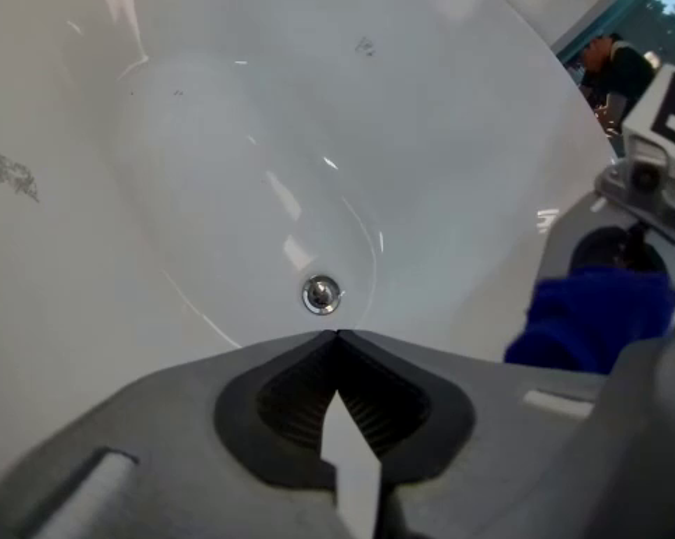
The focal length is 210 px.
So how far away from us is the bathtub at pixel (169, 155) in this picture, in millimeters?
about 299mm
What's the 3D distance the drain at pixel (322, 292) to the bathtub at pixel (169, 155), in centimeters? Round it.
about 39cm
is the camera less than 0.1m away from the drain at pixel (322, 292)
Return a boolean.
false
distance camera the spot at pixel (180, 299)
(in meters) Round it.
about 0.30m
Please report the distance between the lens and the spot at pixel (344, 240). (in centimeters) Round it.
about 37cm
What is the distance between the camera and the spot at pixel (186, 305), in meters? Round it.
about 0.30m
